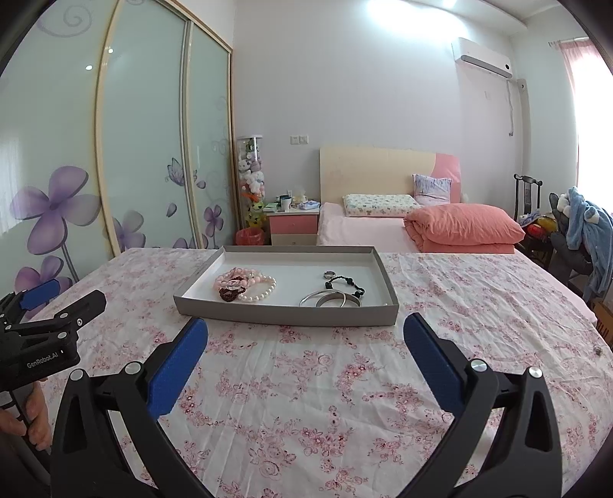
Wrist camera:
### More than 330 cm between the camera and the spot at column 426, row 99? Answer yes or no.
No.

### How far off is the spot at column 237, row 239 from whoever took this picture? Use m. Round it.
The spot at column 237, row 239 sits about 2.16 m away.

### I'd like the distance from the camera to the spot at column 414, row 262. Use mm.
Roughly 471 mm from the viewpoint.

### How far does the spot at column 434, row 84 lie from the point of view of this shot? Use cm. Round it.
That's 178 cm.

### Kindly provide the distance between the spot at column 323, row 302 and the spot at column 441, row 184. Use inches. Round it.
Around 88 in, point to point.

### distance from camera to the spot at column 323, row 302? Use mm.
Close to 358 mm.

